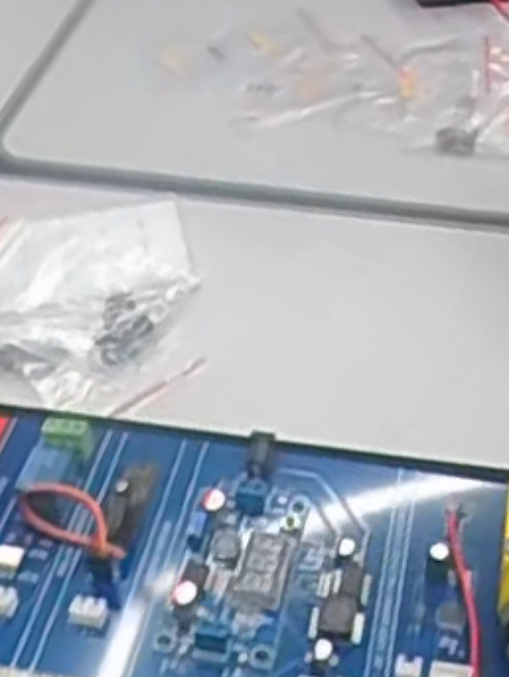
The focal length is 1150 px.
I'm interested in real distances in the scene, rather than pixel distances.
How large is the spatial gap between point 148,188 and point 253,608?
10.92 inches

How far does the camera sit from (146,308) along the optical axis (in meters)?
0.53

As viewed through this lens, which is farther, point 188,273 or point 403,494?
point 188,273

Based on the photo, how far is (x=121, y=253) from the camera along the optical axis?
1.826ft

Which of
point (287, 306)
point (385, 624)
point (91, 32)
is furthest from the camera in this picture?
point (91, 32)

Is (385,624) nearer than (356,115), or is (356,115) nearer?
(385,624)

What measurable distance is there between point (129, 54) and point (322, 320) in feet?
0.85

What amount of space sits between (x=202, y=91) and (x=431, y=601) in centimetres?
37.1

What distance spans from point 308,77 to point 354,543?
338mm

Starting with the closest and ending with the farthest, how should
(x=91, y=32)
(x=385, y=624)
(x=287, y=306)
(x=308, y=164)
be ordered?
(x=385, y=624)
(x=287, y=306)
(x=308, y=164)
(x=91, y=32)

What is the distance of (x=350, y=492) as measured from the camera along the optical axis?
1.363ft

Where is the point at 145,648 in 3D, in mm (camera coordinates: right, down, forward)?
(-35, 99, 383)

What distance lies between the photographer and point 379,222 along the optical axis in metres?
0.58

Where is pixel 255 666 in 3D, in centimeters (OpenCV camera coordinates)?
(0.1, 10.3, 37.4)

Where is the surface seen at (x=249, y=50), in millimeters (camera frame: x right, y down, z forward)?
(-3, -173, 686)

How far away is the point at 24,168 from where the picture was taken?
622 millimetres

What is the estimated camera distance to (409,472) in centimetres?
41.7

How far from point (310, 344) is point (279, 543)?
0.14 meters

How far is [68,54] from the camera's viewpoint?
74.1 centimetres

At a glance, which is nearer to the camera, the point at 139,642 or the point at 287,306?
the point at 139,642

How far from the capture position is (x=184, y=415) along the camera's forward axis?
509 millimetres

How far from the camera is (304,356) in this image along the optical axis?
51.6 cm

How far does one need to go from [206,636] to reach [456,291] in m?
0.22
